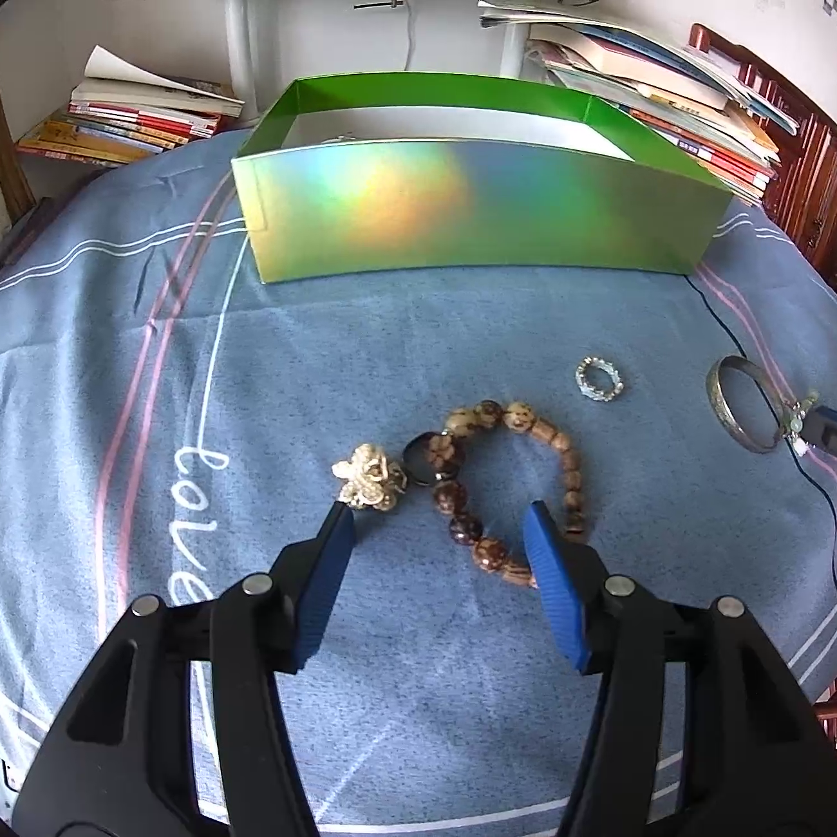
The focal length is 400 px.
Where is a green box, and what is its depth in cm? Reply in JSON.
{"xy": [405, 170], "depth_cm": 14.6}
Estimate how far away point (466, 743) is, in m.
0.088
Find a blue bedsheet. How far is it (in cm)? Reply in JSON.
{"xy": [105, 457], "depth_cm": 12.5}
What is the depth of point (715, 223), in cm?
18.3
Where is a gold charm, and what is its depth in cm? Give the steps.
Pixel: (373, 478)
Opposite edges: (348, 461), (393, 506)
Apparent span = sqrt((393 - 348)^2 + (506 - 461)^2) = 64 px
Actual span: about 2.1 cm
Depth = focal length * actual span / apparent span = 400 * 2.1 / 64 = 13.1 cm
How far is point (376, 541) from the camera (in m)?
0.124
